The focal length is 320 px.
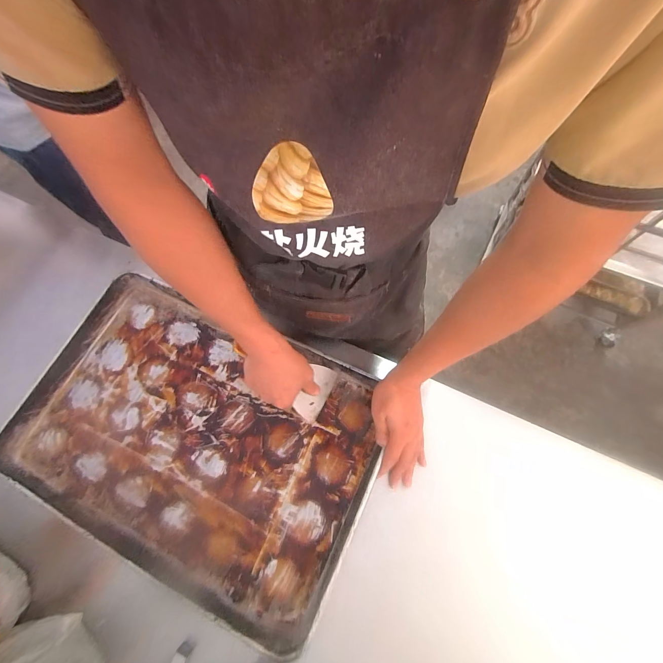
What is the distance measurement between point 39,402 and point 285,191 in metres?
0.639

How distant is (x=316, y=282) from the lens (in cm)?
39.9

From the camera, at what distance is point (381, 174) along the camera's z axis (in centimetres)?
22.1

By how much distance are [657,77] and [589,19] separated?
0.052 meters

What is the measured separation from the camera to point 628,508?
2.096ft

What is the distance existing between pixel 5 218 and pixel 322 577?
130.3cm

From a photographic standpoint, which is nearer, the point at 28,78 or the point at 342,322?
the point at 28,78

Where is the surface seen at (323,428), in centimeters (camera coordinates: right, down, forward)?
(-1.5, 16.9, 54.9)

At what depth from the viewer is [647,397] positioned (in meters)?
1.477

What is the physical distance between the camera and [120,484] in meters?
0.537

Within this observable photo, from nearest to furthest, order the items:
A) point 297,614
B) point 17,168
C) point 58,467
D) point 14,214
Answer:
1. point 297,614
2. point 58,467
3. point 14,214
4. point 17,168

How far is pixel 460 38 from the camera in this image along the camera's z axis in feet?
0.515

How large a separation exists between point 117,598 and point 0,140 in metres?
1.023

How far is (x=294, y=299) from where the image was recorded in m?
0.446

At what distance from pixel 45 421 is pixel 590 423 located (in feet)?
6.246

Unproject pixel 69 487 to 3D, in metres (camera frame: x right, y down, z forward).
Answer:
(-0.453, 0.271, 0.544)

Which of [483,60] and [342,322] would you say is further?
[342,322]

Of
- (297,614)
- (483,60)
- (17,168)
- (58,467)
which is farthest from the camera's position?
(17,168)

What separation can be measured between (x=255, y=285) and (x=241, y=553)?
41.6cm

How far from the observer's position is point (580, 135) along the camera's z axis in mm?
195

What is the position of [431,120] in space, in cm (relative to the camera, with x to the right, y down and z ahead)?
(5.8, -12.4, 18.7)

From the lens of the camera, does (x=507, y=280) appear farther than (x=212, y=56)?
Yes

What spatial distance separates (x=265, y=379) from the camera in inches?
18.26
